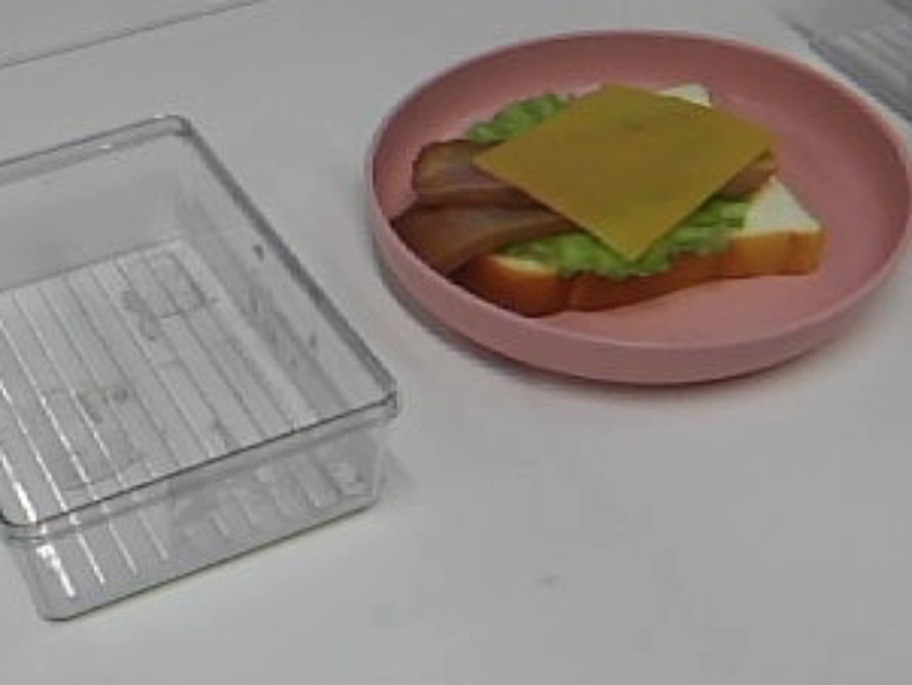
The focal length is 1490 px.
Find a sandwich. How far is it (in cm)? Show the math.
Pixel: (613, 195)
Edge pixels: (400, 234), (778, 164)
Span in pixels = √((778 - 400)² + (234 - 164)²) = 384 px
True span ≈ 14.7 cm
Depth = focal length × true span / span in pixels = 1490 × 14.7 / 384 = 57.0 cm
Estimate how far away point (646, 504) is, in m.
0.503
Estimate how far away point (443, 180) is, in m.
0.573
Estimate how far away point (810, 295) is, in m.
0.564
